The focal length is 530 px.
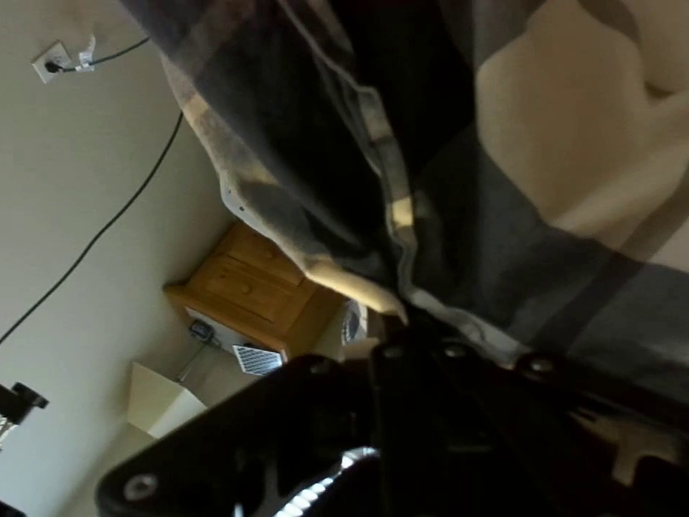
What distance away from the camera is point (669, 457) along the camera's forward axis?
4.05 inches

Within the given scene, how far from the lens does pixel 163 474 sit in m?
0.086

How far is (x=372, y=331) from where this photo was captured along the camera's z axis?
0.501ft

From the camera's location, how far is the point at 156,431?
240.2 cm

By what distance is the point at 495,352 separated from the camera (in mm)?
132

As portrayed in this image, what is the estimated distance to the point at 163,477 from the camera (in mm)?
85

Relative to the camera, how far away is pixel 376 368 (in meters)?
0.122

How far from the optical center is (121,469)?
0.087 meters
